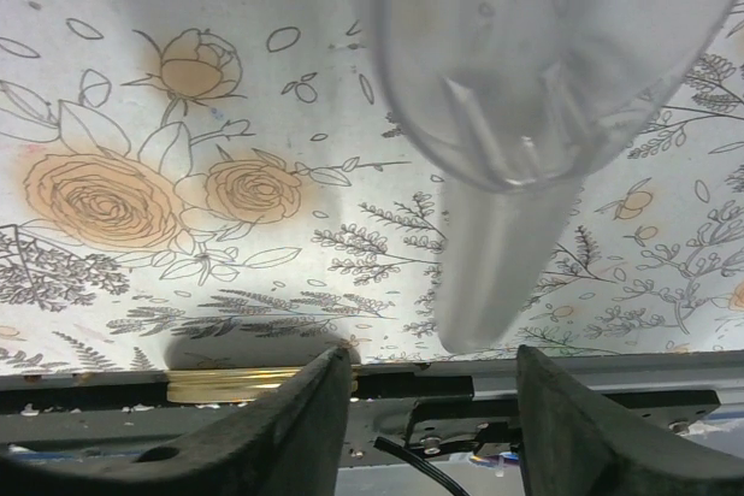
To center the gripper on the translucent plastic scoop seen at (526, 83), go left or right?
right
How much farther forward along the gripper's pointing direction is the translucent plastic scoop seen at (526, 83) than the fingertips? Measure in centimetres. Number only.
4.1
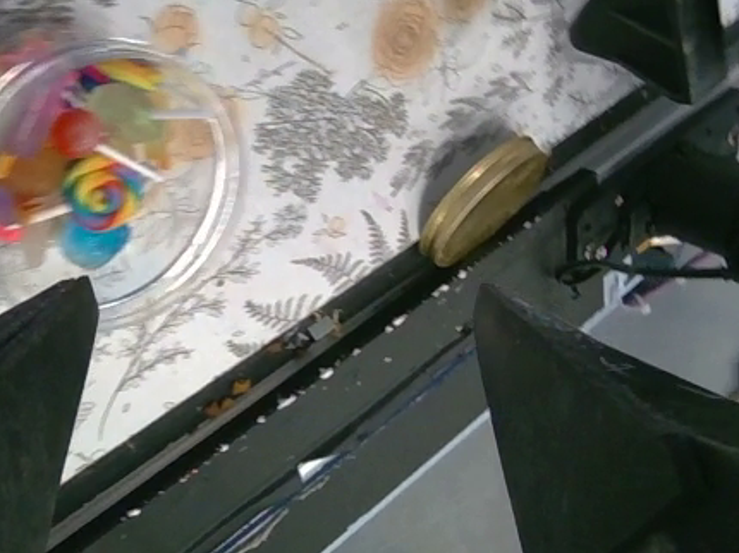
To center the gripper on the gold lid seen at (494, 191), go left or right?
right
How much farther forward along the gripper's pointing direction is the gold lid seen at (494, 191) than the fingertips? Measure in centimetres. Number only.
17.1
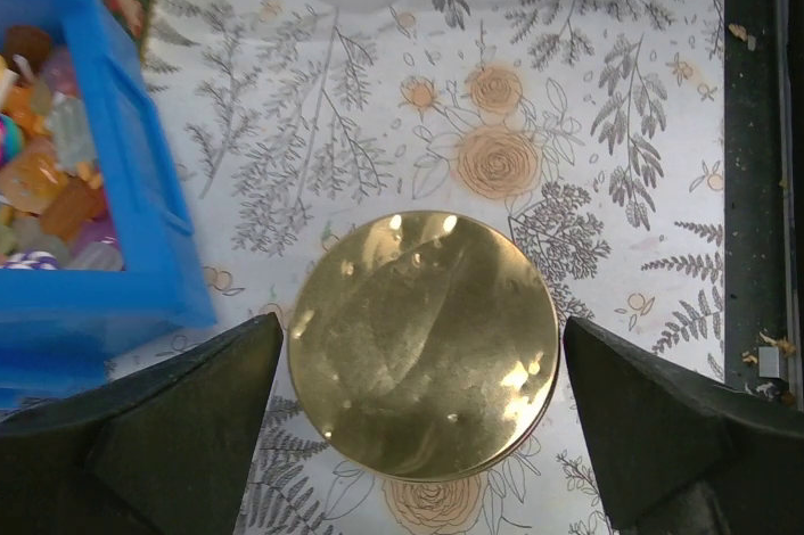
To center the gripper on the blue bin seen at (79, 313), go left or right?
left
